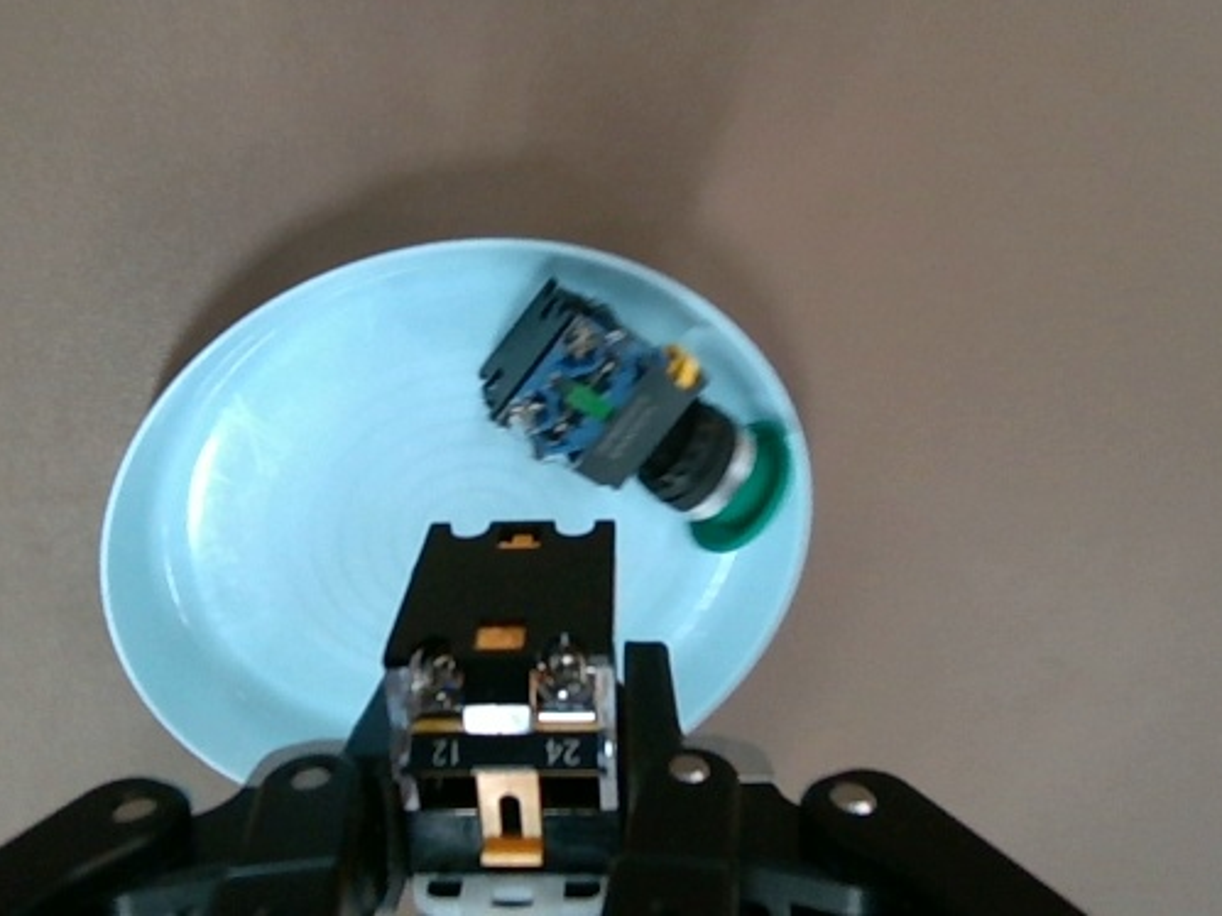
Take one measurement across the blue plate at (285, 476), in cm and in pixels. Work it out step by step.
Real span ≈ 17.7 cm
Edge pixels: (103, 540), (806, 455)
Span in pixels = √((806 - 103)² + (540 - 455)²) = 708 px
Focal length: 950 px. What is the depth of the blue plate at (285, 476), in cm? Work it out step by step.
Distance = focal length × real span / span in pixels = 950 × 17.7 / 708 = 23.8 cm
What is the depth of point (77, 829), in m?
0.106
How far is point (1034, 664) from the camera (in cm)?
34.8
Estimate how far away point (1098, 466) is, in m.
0.315
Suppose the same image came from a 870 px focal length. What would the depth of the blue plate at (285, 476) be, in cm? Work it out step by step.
Distance = focal length × real span / span in pixels = 870 × 17.7 / 708 = 21.8 cm
